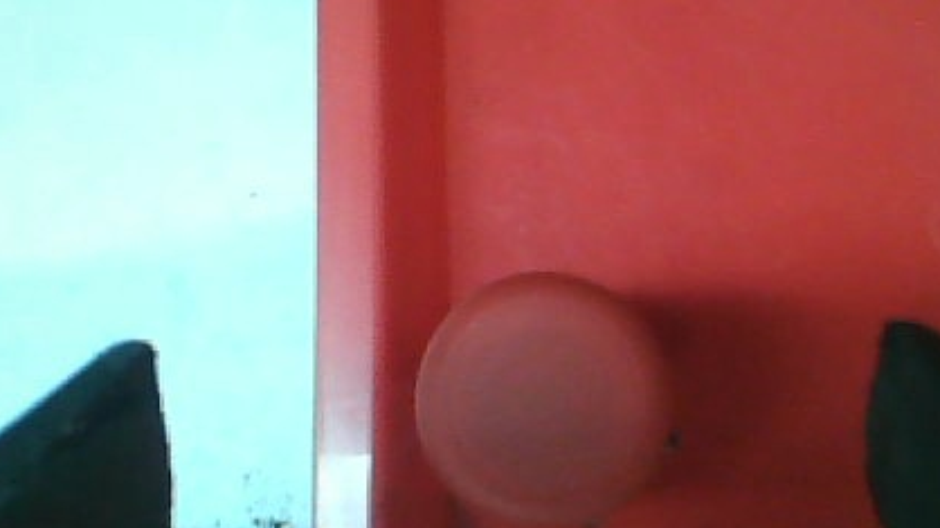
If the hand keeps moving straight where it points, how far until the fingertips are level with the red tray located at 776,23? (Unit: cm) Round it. 15cm
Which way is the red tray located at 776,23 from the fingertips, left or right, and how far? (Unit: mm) 56mm right
